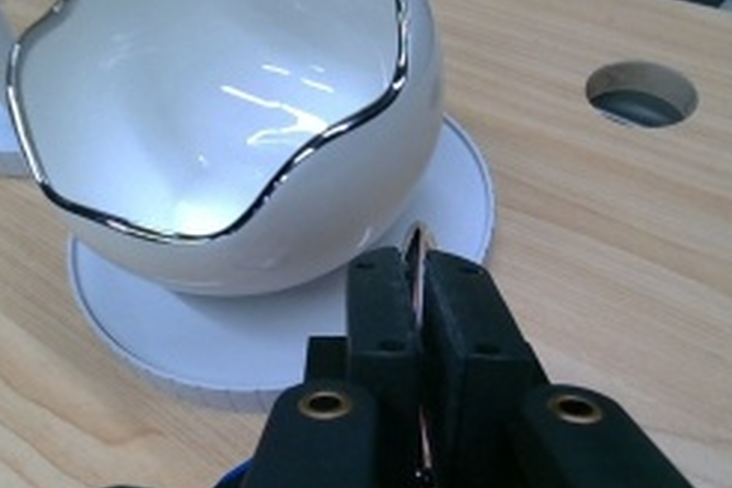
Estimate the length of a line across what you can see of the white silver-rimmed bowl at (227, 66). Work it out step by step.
Actual size ≈ 13.1 cm
Opposite edges: (13, 110), (441, 110)
Size in the image = 441 - 13 = 428 px
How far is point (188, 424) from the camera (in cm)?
21.9
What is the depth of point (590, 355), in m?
0.22
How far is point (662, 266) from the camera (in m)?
0.24
